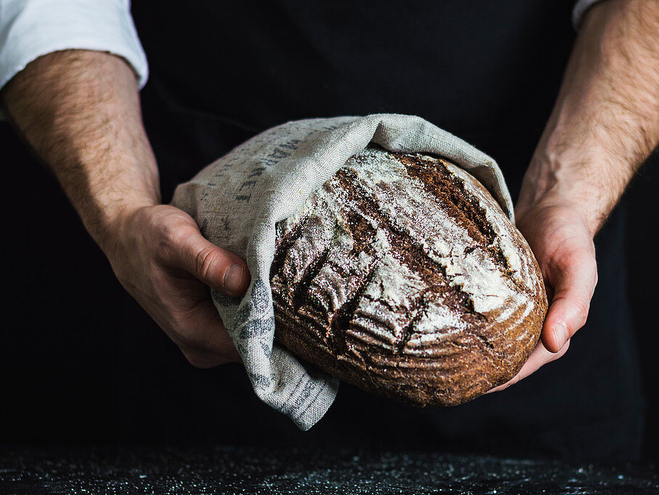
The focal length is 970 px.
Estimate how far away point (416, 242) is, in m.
0.68
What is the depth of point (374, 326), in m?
0.66
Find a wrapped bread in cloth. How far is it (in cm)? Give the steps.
Position in the image: (371, 261)
Endpoints: (182, 185), (537, 335)
Apparent size = √((537 − 182)² + (335 − 185)²) = 385 px
Real size ≈ 27.0 cm
Depth = focal length × real size ÷ apparent size = 970 × 27.0 ÷ 385 = 68.0 cm
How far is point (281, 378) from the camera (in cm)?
69.0
